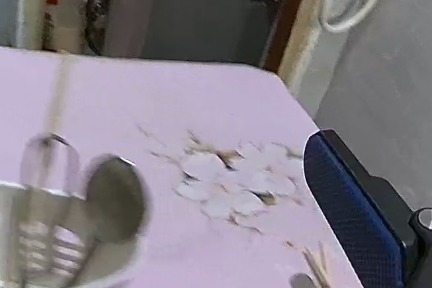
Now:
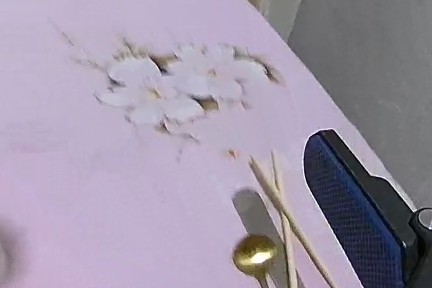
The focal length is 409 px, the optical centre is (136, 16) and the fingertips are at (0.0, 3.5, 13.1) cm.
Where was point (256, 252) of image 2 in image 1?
out of view
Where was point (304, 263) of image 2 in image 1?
out of view
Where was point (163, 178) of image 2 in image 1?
[234, 264]
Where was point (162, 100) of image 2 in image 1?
[229, 194]
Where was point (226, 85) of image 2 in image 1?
[281, 182]
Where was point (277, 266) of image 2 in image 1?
out of view
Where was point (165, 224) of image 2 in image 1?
out of view
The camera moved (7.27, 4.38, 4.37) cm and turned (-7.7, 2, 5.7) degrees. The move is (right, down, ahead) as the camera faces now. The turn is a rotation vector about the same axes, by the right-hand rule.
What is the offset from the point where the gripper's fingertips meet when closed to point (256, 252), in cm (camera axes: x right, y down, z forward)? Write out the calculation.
Same point in image 1: out of view, so can't triangulate
Depth by eye ~ 21.9 cm
Right of the camera ~ 7.6 cm
Down from the camera ~ 14.9 cm
From the fingertips = (right, down, depth) - fingertips = (7.6, 14.9, 21.9) - (0.0, 3.5, 13.1) = (7.6, 11.4, 8.8) cm
Between the fingers? no
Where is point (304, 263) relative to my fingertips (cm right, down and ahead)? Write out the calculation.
Same point in image 1: out of view, so can't triangulate
Depth by eye ~ 21.5 cm
Right of the camera ~ 11.0 cm
Down from the camera ~ 16.2 cm
From the fingertips = (right, down, depth) - fingertips = (11.0, 16.2, 21.5) - (0.0, 3.5, 13.1) = (11.0, 12.7, 8.4) cm
Between the fingers? no
